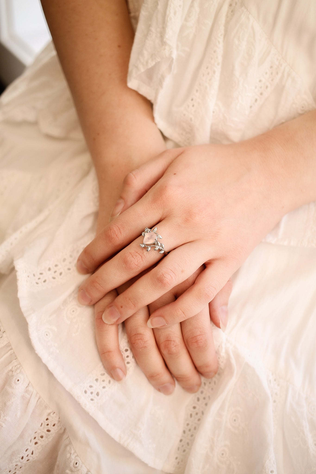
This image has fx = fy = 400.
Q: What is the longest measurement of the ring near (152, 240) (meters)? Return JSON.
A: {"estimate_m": 0.023}
